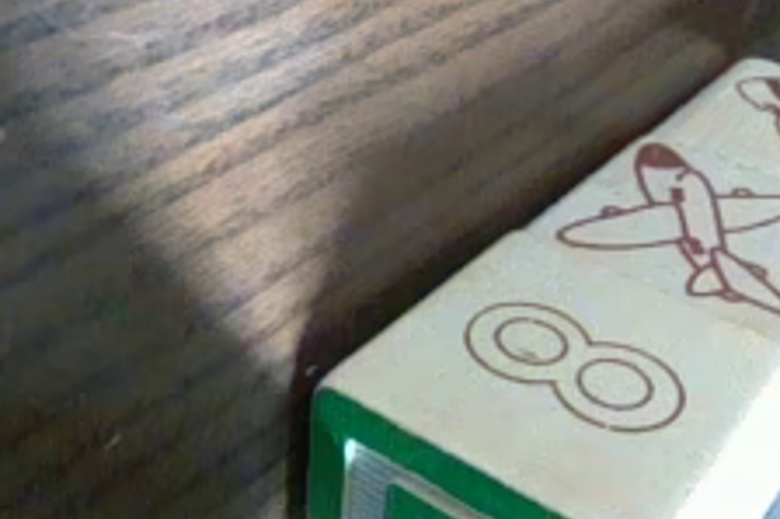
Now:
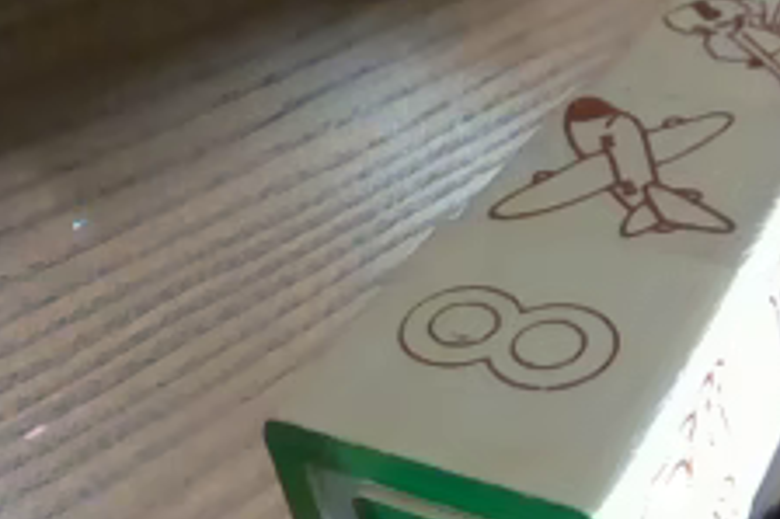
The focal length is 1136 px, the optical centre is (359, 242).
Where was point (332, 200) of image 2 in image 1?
hidden
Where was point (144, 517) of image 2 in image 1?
out of view
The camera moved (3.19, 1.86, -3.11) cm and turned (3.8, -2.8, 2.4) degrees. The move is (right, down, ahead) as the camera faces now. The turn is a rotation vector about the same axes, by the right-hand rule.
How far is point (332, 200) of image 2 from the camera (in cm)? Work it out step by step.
In image 1: hidden, so can't triangulate
Depth by eye: about 16.1 cm
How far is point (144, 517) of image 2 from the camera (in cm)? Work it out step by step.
In image 1: out of view, so can't triangulate
Depth by eye: about 15.0 cm
